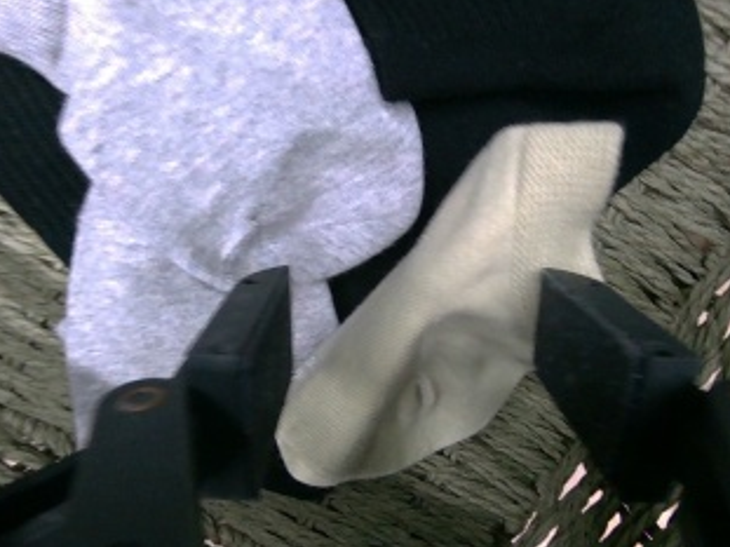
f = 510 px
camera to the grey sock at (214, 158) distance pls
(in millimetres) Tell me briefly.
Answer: Maybe 119 mm.
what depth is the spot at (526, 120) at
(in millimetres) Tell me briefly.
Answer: Roughly 133 mm from the viewpoint.
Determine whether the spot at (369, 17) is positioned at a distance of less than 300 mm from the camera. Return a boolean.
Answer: True
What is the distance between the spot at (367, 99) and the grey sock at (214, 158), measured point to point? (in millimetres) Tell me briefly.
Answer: Around 41 mm.
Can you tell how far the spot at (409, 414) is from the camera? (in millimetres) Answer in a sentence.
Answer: I'd say 117 mm.
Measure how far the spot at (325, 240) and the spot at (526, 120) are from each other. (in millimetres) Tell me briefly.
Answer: ~61 mm
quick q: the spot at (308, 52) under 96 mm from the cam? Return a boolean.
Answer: False
